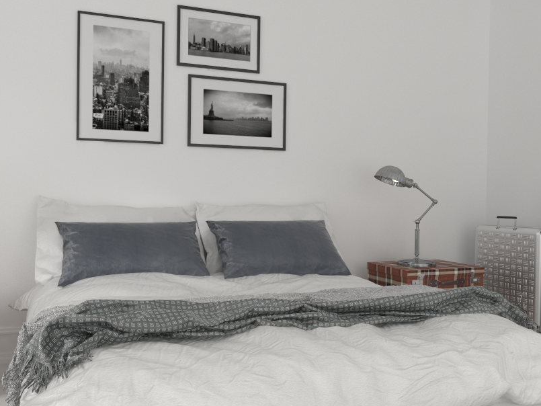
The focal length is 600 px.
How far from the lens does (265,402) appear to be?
5.82ft

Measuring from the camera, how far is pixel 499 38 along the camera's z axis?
490 centimetres

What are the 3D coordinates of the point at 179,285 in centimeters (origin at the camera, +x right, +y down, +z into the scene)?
(-48, 43, 314)

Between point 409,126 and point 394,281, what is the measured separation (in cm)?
136

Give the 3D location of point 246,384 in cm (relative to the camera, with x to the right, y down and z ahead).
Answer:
(-7, 55, 180)

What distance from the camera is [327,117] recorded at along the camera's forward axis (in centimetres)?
445

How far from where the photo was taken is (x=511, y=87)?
4.78 m

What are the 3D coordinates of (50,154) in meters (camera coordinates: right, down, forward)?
(-1.37, -0.30, 3.73)

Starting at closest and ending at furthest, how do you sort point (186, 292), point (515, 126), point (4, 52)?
point (186, 292) < point (4, 52) < point (515, 126)

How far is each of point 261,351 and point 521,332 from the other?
1.06 meters

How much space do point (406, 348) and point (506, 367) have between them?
0.39 meters

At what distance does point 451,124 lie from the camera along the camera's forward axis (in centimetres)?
488

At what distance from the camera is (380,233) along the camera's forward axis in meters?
4.64

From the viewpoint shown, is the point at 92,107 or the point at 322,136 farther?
the point at 322,136

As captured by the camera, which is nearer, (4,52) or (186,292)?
(186,292)

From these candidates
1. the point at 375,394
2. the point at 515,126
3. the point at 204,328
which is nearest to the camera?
the point at 375,394

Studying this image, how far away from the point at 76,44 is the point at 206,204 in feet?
4.26

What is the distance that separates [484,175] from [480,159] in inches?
5.3

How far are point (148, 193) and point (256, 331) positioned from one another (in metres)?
1.98

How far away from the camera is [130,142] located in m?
3.90

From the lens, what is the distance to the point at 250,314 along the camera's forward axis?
2295 millimetres

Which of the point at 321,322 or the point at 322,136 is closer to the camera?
the point at 321,322

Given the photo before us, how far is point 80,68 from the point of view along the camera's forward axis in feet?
12.4
